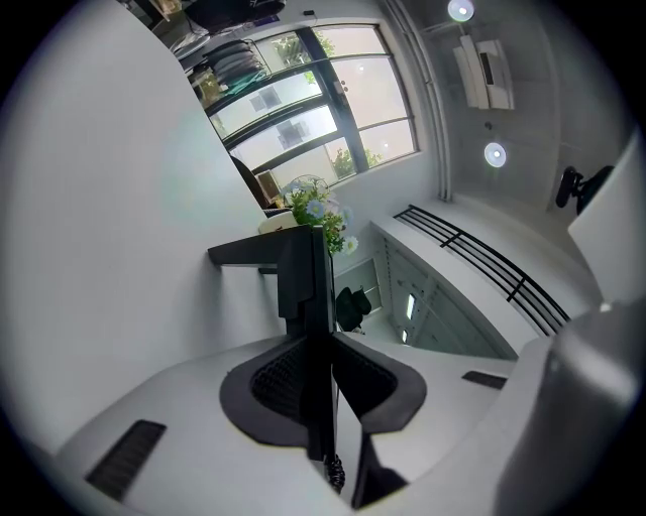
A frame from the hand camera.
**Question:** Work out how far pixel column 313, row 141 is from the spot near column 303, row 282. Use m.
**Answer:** 3.46m

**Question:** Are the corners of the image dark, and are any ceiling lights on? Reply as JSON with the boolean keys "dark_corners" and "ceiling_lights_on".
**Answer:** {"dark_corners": true, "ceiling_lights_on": true}

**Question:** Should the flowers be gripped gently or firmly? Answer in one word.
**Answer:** Gently

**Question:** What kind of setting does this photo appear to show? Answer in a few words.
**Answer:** An indoor room with white walls

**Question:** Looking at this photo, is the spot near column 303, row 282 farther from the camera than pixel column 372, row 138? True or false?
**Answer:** False

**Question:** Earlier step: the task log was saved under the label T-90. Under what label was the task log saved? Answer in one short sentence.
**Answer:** The task log was saved under the label T-90.

